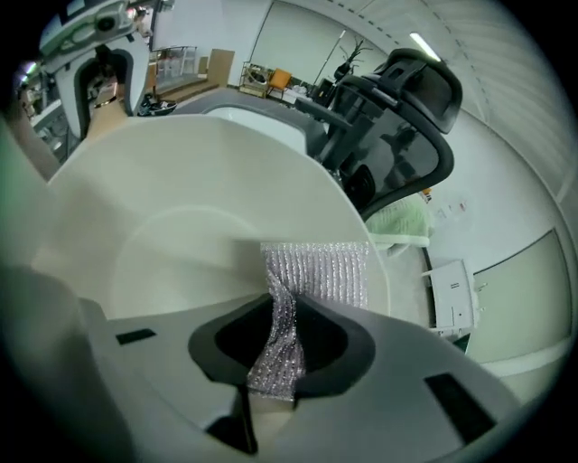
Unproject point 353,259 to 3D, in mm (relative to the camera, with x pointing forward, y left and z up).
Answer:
(110, -56, -27)

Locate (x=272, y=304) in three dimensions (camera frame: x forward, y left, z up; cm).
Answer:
(10.0, 1.3, -6.1)

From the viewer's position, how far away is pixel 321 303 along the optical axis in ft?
0.280

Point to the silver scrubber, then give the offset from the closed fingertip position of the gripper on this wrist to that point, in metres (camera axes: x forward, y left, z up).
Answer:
(318,272), offset (0.003, -0.032, 0.016)

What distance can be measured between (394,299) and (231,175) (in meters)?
1.917

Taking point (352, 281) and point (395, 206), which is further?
point (395, 206)

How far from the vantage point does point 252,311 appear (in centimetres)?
7.8

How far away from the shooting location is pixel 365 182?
496 millimetres

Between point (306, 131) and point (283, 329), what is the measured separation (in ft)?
1.790

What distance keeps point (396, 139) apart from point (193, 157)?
501mm

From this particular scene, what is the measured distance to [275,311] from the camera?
0.333 feet

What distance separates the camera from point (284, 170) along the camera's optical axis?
0.134 m

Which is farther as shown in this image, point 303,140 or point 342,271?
point 303,140

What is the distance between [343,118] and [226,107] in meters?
0.381

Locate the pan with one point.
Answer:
(172, 217)

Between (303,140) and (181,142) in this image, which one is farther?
(303,140)

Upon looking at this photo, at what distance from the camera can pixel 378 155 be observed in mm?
390

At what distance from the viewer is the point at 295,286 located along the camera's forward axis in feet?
0.356

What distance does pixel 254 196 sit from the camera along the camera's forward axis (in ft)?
0.461
